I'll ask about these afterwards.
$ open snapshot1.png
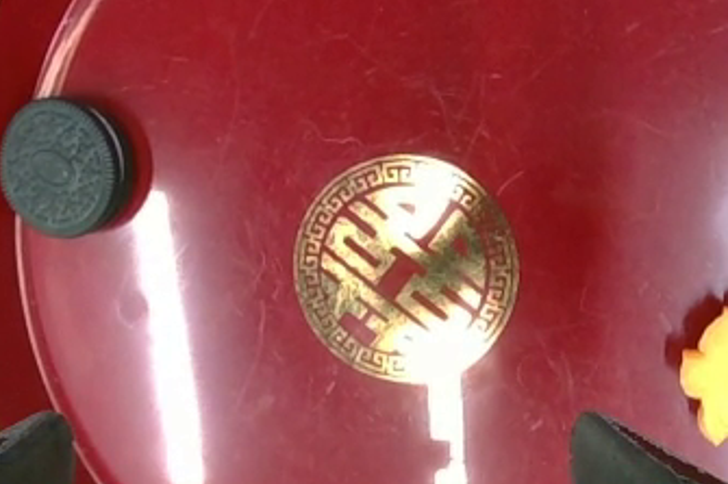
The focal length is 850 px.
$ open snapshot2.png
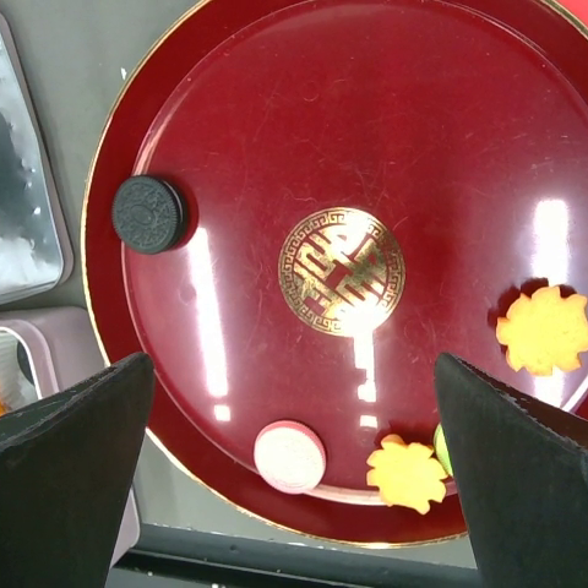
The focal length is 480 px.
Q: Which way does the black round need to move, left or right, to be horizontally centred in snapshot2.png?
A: Right.
